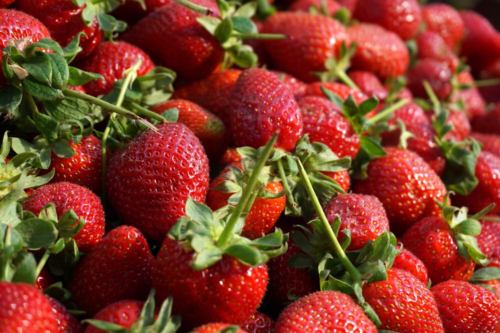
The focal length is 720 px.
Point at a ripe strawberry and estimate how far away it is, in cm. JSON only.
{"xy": [157, 177], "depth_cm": 26.6}
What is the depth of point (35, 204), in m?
0.255
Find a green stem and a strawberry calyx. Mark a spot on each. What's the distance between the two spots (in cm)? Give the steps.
Green stem: at (327, 227), depth ≈ 26.1 cm
Strawberry calyx: at (227, 227), depth ≈ 22.9 cm
Difference in the image plane ≈ 3.5 cm
Depth difference = 26.1 − 22.9 = 3.2 cm
Distance = √(difference in the image plane² + depth difference²) = √(3.5² + 3.2²) = 4.7 cm
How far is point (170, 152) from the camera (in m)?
0.268
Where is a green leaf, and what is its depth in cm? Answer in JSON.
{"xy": [37, 233], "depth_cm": 24.1}
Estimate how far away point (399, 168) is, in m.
0.327
